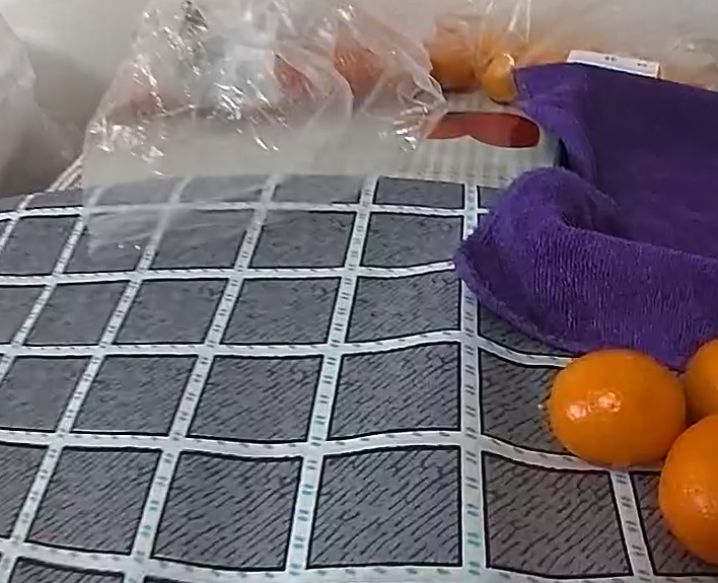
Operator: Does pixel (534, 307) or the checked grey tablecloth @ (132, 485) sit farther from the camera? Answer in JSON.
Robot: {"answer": "pixel (534, 307)"}
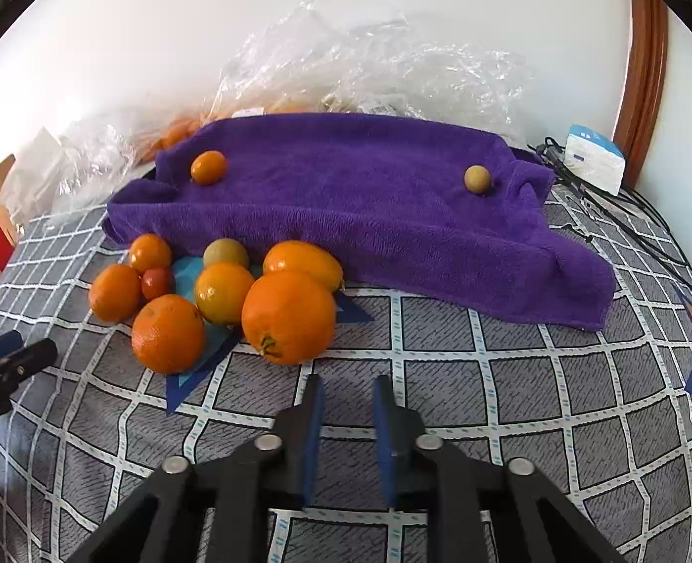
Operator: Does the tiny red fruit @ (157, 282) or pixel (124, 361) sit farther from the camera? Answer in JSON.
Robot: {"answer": "tiny red fruit @ (157, 282)"}
